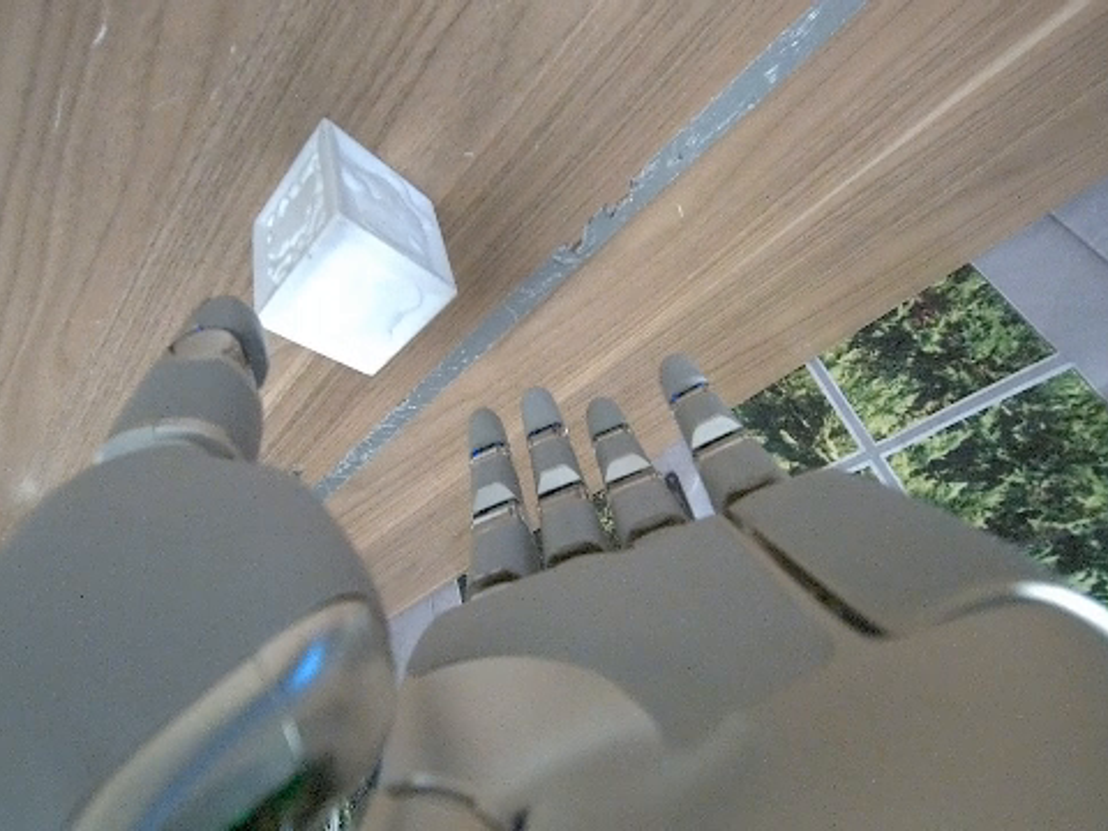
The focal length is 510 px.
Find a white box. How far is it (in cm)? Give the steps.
Location: (354, 273)
Edges: (268, 203), (427, 322)
Apparent size = √((427 - 268)² + (322 - 203)²) = 199 px
Actual size ≈ 7.4 cm
Distance = focal length × actual size / apparent size = 510 × 7.4 / 199 = 19.0 cm
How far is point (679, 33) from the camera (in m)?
0.197
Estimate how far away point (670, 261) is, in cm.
29.4
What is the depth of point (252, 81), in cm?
17.4
